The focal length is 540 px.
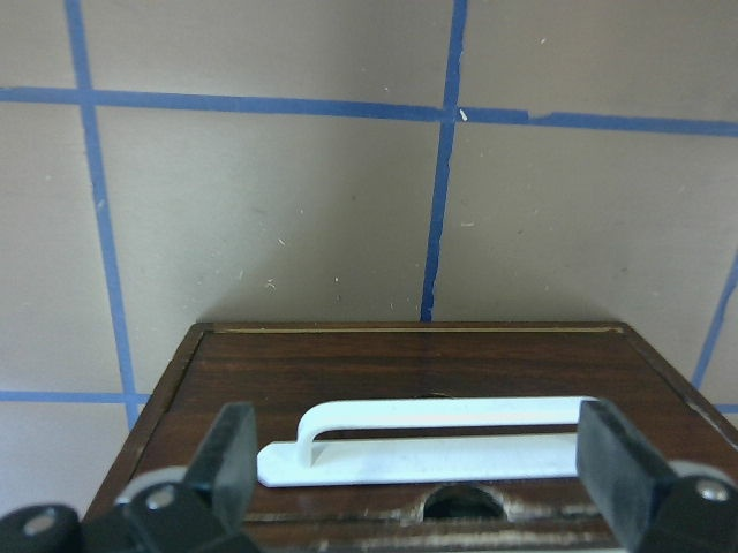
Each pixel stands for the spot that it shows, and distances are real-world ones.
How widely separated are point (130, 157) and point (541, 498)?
1.068 ft

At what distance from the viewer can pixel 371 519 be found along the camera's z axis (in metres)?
0.26

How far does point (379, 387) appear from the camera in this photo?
0.35 m

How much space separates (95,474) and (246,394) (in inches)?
9.05

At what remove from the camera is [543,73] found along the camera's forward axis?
0.35 meters

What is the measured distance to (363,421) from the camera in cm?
27.2

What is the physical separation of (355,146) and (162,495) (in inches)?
11.66

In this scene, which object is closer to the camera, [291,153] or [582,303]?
[291,153]

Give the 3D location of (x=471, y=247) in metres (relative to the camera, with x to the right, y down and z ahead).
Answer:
(0.068, -0.021, 0.397)

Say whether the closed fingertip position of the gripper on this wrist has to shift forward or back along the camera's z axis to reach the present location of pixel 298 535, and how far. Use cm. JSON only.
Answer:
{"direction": "forward", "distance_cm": 8.8}

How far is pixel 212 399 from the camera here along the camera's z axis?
0.34m

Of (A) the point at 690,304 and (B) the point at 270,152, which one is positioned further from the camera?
(A) the point at 690,304

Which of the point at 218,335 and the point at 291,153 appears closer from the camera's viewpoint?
the point at 291,153

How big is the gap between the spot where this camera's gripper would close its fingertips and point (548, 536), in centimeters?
14.0

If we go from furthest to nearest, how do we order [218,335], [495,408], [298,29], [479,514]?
[218,335] > [298,29] > [495,408] > [479,514]

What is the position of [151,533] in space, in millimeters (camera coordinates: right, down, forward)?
(-36, 42, 86)

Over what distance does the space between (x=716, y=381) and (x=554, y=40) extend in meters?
0.32

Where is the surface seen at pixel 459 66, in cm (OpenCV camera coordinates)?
(5.2, -13.4, 34.5)

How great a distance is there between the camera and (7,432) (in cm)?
44.7

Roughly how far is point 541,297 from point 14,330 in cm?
40.4

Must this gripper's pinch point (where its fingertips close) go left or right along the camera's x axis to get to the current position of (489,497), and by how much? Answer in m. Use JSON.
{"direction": "right", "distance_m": 0.044}

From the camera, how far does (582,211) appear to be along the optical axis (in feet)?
1.27

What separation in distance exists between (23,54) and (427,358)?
0.33 metres

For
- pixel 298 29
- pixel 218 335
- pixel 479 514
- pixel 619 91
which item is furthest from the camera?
pixel 218 335

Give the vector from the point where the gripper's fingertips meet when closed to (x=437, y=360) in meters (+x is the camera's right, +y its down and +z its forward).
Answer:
(0.030, 0.021, 0.222)

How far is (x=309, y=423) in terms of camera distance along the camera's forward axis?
0.27 metres

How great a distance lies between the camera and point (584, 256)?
15.88 inches
